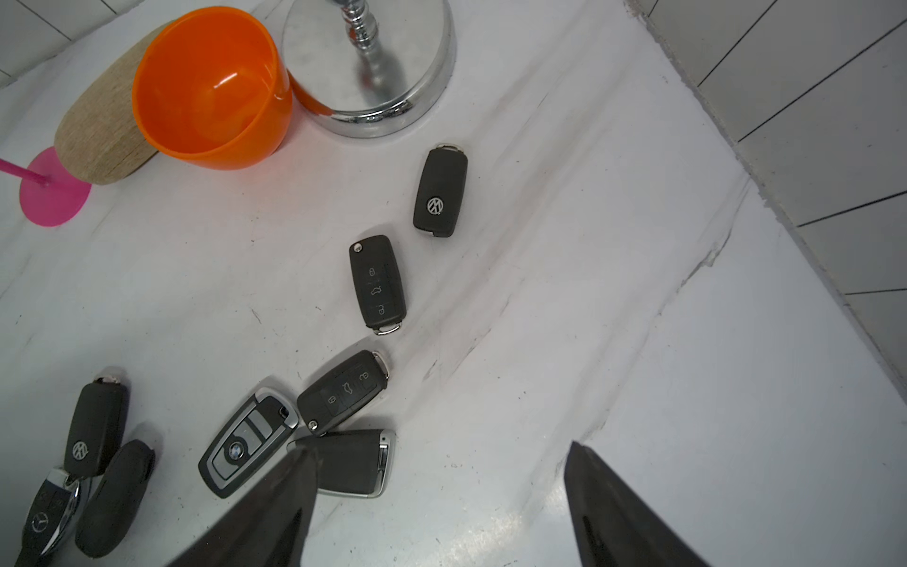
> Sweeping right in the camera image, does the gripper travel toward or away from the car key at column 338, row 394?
Away from
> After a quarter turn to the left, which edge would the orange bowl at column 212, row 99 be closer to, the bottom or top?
Bottom
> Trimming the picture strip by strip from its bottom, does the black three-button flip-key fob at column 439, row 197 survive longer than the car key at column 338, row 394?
Yes
